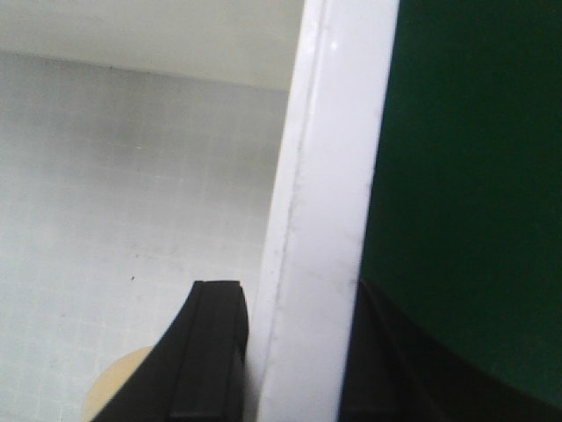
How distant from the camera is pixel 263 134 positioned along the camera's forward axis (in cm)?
30.7

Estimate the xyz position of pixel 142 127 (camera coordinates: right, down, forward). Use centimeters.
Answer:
(-10.2, -5.0, 31.6)

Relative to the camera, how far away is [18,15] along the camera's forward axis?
25.4 cm

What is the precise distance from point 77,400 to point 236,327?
0.273 metres

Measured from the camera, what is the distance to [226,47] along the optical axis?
9.69 inches

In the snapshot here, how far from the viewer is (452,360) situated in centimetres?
8.5

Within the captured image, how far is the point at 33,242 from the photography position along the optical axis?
31.7 cm

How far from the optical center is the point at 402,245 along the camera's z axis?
0.342 metres

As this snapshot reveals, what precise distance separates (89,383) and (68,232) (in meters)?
0.108

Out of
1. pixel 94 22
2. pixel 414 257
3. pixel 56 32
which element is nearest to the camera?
pixel 94 22

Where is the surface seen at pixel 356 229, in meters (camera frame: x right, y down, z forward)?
(0.016, 0.007, 0.092)

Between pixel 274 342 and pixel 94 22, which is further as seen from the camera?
pixel 94 22

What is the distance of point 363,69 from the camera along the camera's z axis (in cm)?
9.2

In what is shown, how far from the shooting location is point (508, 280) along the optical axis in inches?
13.13

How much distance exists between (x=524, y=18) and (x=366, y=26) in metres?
0.329

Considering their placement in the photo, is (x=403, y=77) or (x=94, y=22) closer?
(x=94, y=22)

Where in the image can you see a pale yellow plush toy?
(114, 390)

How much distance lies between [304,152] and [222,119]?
228mm
